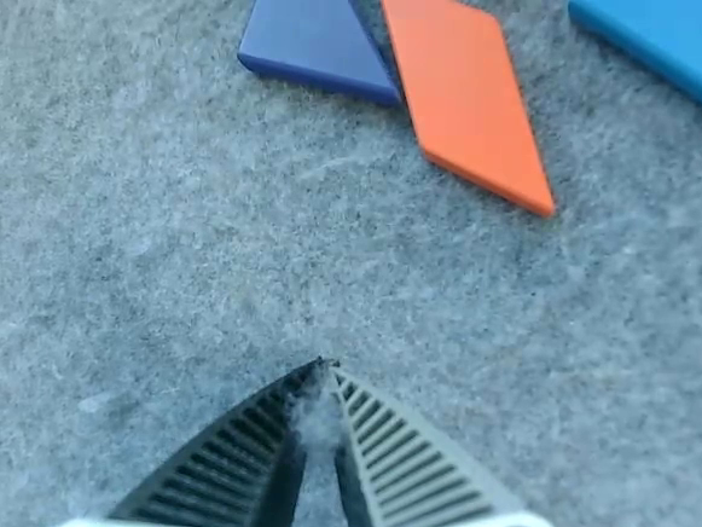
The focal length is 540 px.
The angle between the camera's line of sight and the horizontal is 72°.
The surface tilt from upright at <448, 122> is 88°.
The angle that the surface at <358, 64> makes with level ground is 1°.
